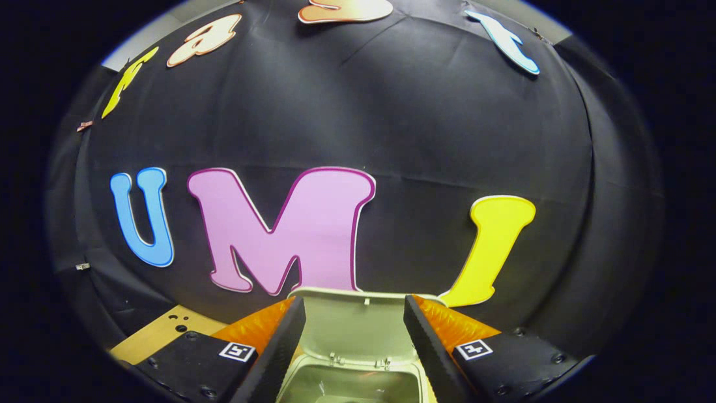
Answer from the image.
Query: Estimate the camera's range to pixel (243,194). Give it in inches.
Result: Approximately 12.0 inches.
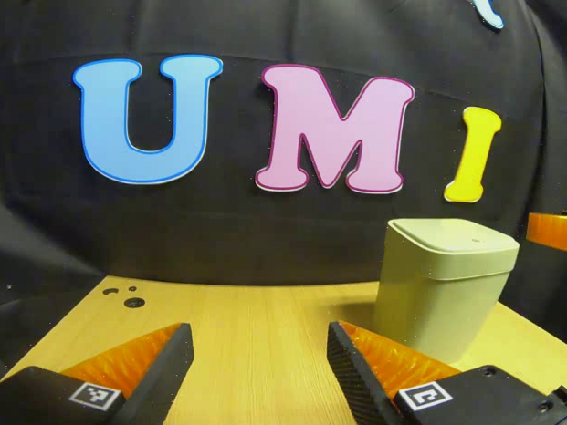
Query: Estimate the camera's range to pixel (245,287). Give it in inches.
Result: Approximately 30.3 inches.
